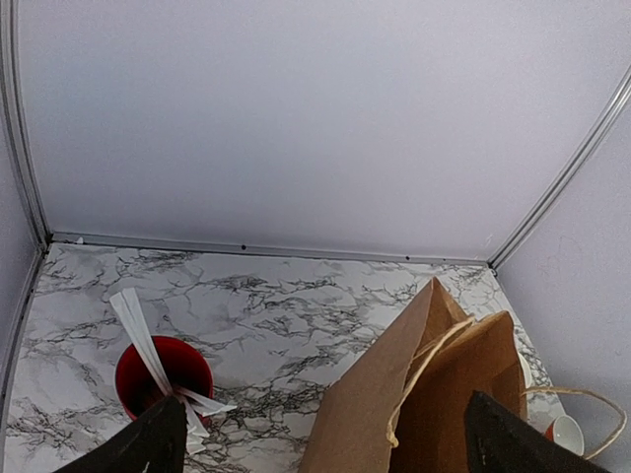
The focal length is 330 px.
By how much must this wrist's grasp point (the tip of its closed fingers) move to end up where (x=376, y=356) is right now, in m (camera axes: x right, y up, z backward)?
(0.056, -0.064, -0.236)

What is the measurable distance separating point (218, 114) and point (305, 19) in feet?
0.641

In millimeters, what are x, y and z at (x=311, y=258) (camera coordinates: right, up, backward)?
(-22, -33, -705)

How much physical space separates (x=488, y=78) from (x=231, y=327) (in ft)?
2.088

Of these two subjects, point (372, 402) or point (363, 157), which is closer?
point (372, 402)

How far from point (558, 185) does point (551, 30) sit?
449 millimetres

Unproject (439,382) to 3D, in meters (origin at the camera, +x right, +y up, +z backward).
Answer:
(0.145, -0.172, -0.368)

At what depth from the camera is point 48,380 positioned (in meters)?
0.347

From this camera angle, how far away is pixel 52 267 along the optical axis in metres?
0.470

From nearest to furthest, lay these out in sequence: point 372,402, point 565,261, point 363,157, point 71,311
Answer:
point 372,402
point 71,311
point 363,157
point 565,261

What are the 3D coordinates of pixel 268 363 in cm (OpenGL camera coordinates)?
(-8.5, -19.3, -50.8)

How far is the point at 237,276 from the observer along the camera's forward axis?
23.99 inches

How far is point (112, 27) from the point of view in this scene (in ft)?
1.079

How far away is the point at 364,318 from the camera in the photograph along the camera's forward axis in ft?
2.087

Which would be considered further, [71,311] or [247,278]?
[247,278]

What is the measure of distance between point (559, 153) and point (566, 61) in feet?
0.861

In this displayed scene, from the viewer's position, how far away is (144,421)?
0.073 m

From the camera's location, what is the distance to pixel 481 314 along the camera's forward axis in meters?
0.756

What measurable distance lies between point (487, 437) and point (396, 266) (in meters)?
0.718

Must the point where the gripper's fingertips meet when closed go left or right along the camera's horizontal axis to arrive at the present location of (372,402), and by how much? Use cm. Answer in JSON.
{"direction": "right", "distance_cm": 4.1}

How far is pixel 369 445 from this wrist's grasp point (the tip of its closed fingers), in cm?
14.9

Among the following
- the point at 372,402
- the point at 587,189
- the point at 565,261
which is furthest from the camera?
the point at 565,261

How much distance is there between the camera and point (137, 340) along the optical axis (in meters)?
0.302

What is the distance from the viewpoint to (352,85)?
485 mm

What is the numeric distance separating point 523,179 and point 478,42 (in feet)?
1.332

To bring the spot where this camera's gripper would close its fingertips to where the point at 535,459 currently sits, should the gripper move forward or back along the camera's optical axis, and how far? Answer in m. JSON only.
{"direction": "back", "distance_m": 0.040}

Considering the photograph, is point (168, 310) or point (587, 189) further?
point (587, 189)
